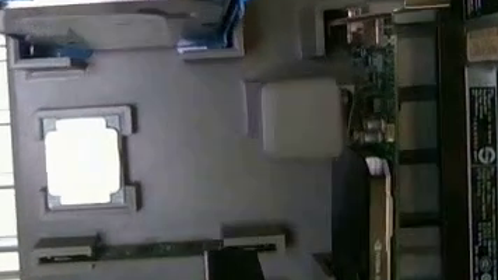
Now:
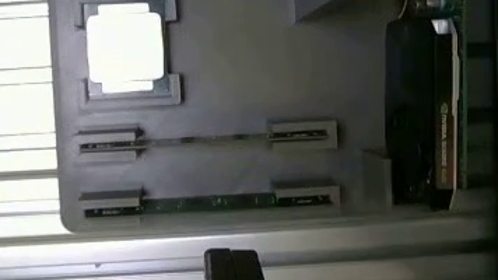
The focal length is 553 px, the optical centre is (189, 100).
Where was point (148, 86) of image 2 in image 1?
[105, 198]
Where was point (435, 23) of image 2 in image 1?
[371, 162]
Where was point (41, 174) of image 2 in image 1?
[4, 275]
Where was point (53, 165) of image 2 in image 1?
[16, 267]
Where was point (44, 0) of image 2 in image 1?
[6, 109]
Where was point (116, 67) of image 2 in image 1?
[73, 181]
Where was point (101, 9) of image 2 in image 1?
[59, 123]
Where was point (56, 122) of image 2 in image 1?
[18, 227]
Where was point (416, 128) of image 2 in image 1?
[355, 255]
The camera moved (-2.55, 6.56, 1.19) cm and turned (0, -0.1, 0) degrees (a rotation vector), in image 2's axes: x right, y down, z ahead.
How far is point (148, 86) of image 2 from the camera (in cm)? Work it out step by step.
Same point in image 1: (105, 198)
Lens distortion: small
With the camera's turn undone = (105, 198) rotated by (0, 0.1, 0) degrees = (106, 198)
Parallax in y = 198 − 86 = 112 px
Pixels from centre = 198 − 100 = 98 px
Depth = (focal length × move down − pixels from centre × move ahead) / parallax = (553 × 6.56 − 98 × 1.19) / 112 = (3627.68 − 116.62) / 112 = 3511.06 / 112 = 31.3 cm
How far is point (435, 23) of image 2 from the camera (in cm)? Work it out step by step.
Same point in image 1: (371, 162)
Lens distortion: small
With the camera's turn undone = (371, 162) rotated by (0, 0.1, 0) degrees = (372, 162)
Parallax in y = 162 − 23 = 139 px
Pixels from centre = 162 − 100 = 62 px
Depth = (focal length × move down − pixels from centre × move ahead) / parallax = (553 × 6.56 − 62 × 1.19) / 139 = (3627.68 − 73.78) / 139 = 3553.9 / 139 = 25.6 cm
